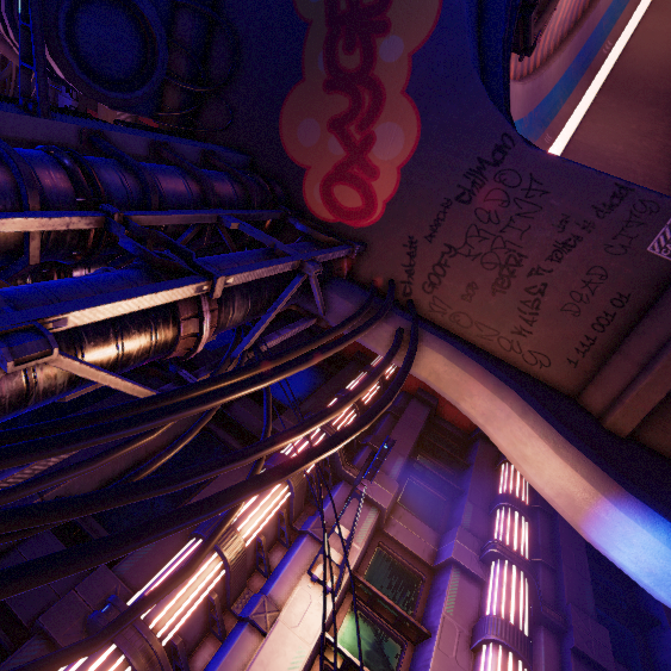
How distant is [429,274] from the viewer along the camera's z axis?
32.4 ft

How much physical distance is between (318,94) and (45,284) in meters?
8.40

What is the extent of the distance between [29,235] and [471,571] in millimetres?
9637

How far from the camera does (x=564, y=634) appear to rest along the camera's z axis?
7.75 metres

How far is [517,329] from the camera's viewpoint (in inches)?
367

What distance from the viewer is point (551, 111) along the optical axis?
81.2 ft

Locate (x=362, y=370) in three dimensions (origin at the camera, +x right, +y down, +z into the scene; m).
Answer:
(0.85, 1.04, 11.98)

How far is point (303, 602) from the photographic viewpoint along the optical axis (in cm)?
633

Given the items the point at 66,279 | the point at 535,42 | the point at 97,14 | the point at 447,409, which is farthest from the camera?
the point at 535,42

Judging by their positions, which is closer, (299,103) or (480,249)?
(480,249)

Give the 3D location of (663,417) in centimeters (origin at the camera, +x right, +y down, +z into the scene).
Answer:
(688, 170, 821)

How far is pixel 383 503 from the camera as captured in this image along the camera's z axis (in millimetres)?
8417

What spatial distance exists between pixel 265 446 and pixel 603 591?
9.73 m

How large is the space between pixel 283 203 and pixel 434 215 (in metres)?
4.25

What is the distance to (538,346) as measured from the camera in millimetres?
9249

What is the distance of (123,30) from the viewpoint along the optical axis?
8330mm

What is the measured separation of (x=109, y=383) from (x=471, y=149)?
8593 millimetres

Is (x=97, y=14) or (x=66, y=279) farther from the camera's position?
(x=97, y=14)

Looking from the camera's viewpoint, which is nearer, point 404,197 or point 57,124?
point 57,124

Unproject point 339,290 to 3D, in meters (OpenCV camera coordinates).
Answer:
(0.08, -1.14, 9.39)

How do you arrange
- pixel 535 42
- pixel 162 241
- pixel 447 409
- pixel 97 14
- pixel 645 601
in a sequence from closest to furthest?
pixel 162 241, pixel 97 14, pixel 645 601, pixel 447 409, pixel 535 42

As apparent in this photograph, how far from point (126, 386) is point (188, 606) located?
3203mm

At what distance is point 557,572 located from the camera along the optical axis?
29.8ft
